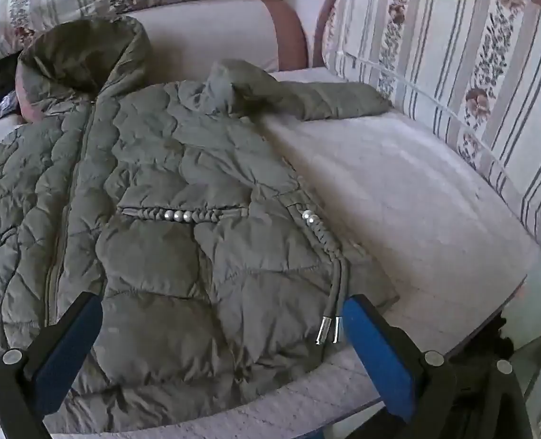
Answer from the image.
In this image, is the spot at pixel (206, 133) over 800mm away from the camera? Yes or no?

No.

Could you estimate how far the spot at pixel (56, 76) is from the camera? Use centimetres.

It's about 45.2cm away.

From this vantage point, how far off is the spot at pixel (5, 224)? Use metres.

Roughly 0.238m from the viewpoint.

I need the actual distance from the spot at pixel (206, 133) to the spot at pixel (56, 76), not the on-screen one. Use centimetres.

41.5cm

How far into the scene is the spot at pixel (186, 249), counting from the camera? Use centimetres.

Maybe 25.3cm.

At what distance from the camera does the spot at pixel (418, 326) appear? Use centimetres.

Depth: 24.6cm.

